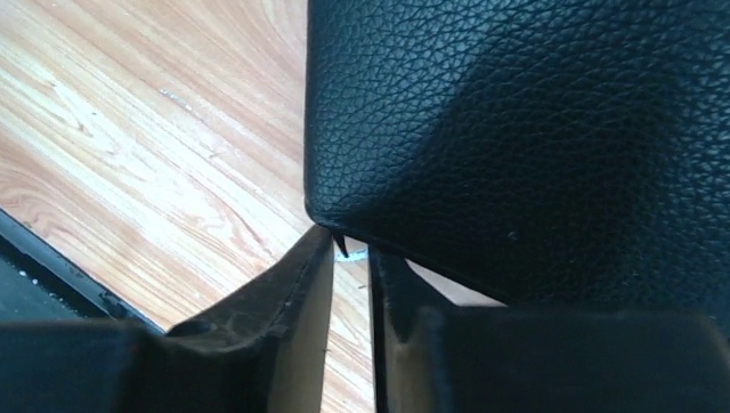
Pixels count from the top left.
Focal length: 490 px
depth order point [348, 232] vs point [298, 375] - farther - Point [348, 232].
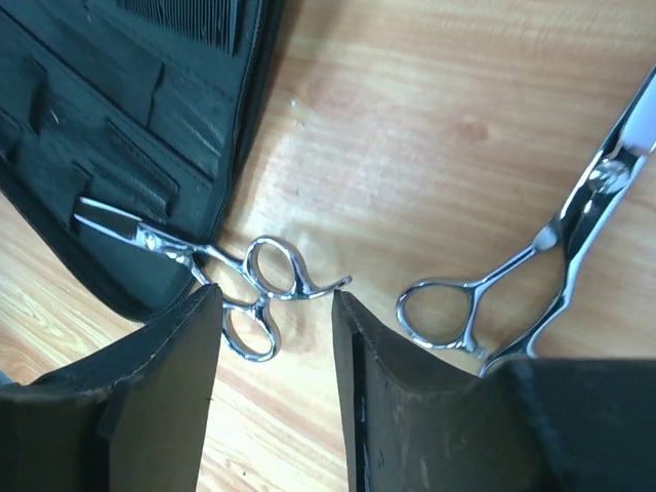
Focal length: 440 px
depth order point [461, 188] vs point [80, 49] - farther - Point [80, 49].
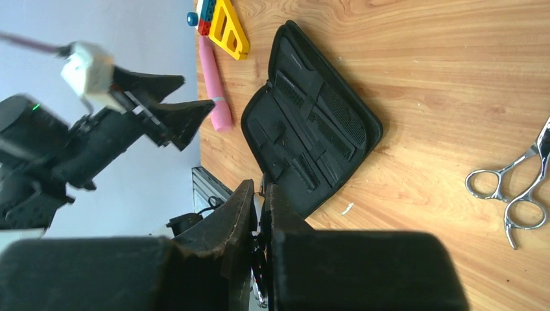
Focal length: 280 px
depth order point [77, 174] vs point [512, 132] - farther - Point [77, 174].
